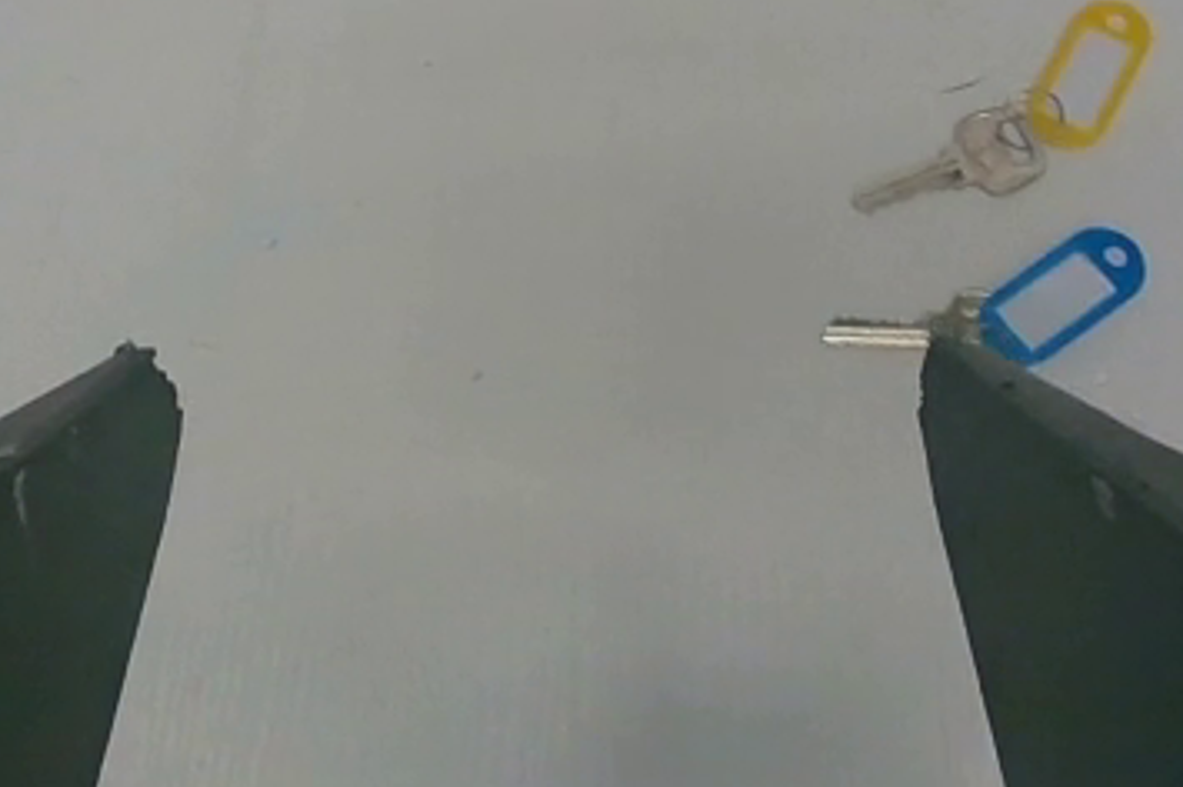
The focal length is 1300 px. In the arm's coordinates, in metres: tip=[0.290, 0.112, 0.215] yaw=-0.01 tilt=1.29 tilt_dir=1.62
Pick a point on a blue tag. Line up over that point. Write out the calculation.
Blue tag: at (1054, 301)
Where the gripper would land: (703, 589)
Gap right in the image ≈ 0.094 m
Gap up in the image ≈ 0.071 m
Image right, in the arm's axes = (cos(yaw), sin(yaw)) = (cos(-0.01), sin(-0.01)) = (1.000, -0.010)
Image up, in the arm's axes = (-sin(yaw), cos(yaw)) = (0.010, 1.000)
Move = gap right × image right + gap up × image up = 0.094 × (1.000, -0.010) + 0.071 × (0.010, 1.000) = (0.095, 0.070) m
New position = tip + move = (0.290, 0.112) + (0.095, 0.070) = (0.385, 0.182) m
Distance to move = √(0.095² + 0.070²) = 0.118 m
Lined up before moving (within 0.02 m)? 0.118 ≥ 0.02, so no
